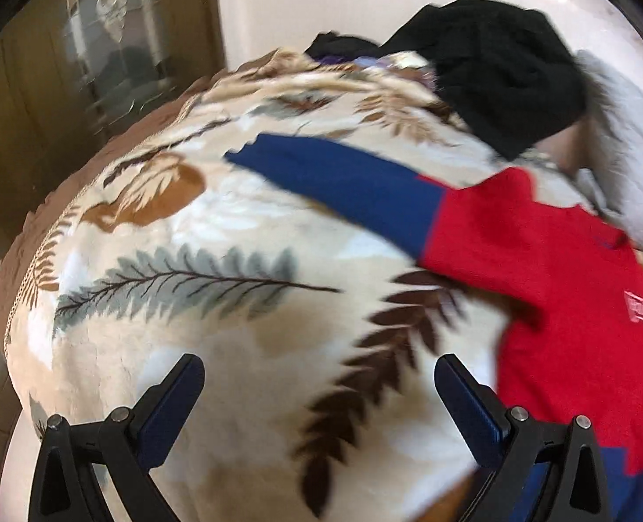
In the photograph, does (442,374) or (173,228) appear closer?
(442,374)

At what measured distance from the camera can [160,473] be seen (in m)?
0.092

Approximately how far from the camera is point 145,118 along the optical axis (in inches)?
16.04

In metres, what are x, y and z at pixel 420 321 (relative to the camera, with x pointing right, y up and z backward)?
(0.062, -0.037, -0.158)

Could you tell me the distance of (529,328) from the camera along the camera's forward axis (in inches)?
5.58

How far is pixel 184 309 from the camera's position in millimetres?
161

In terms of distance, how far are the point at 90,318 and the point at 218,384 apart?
0.412 ft

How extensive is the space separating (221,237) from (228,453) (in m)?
0.157

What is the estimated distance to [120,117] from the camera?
615 millimetres

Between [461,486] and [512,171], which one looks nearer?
[461,486]

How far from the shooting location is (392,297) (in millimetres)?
167

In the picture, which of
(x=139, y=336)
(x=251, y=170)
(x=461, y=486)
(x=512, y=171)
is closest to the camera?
(x=461, y=486)

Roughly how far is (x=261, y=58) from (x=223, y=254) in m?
0.608

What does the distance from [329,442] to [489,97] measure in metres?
0.520

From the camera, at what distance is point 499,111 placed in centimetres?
33.3

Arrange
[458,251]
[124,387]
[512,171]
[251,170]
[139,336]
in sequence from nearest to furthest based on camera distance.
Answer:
[124,387] < [139,336] < [458,251] < [512,171] < [251,170]

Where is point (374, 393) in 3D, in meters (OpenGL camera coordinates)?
(0.029, -0.071, -0.131)

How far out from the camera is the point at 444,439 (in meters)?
0.114

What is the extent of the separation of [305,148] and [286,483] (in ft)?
0.957

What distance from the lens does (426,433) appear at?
117 millimetres

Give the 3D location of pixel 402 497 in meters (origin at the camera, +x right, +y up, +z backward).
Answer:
(0.043, -0.121, -0.095)

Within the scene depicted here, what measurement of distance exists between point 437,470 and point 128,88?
42.81 inches

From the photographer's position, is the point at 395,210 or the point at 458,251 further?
the point at 395,210
